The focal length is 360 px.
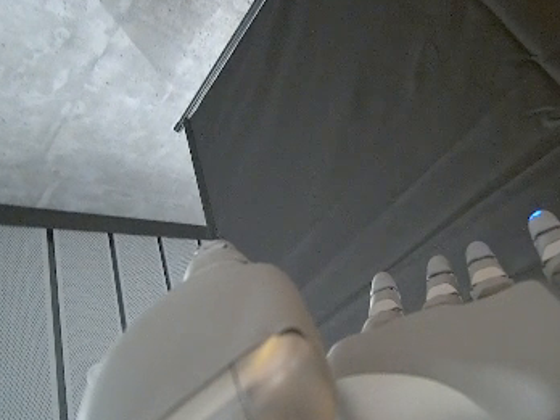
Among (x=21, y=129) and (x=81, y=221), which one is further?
(x=81, y=221)

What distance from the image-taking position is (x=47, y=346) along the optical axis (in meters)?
1.210

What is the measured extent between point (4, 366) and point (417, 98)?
124.5 centimetres

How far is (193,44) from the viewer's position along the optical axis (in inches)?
47.24

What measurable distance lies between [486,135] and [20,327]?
4.378 ft

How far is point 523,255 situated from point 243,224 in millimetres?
666

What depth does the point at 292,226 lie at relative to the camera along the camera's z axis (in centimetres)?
78.5

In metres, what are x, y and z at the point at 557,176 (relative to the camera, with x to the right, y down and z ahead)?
(0.343, -0.040, 0.380)

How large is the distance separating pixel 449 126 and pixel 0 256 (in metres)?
1.381

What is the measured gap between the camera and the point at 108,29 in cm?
112.4

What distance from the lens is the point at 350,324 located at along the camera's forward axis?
1.999ft

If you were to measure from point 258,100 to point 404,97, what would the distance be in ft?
1.504

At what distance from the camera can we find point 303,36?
0.842 meters

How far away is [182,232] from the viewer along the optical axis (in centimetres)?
168.2

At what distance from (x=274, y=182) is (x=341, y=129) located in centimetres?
22.1

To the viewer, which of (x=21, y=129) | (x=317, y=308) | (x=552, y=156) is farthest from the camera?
(x=21, y=129)

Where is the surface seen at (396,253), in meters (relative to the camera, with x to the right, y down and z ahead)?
(0.191, 0.065, 0.553)

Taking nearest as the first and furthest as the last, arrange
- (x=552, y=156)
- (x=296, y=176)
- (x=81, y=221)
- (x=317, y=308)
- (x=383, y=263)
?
(x=552, y=156)
(x=383, y=263)
(x=317, y=308)
(x=296, y=176)
(x=81, y=221)

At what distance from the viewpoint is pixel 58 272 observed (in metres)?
1.367

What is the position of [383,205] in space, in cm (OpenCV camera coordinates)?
(18.0, -0.8, 59.2)

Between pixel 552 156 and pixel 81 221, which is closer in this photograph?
pixel 552 156

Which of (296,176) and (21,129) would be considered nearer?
(296,176)

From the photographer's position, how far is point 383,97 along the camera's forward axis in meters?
0.631
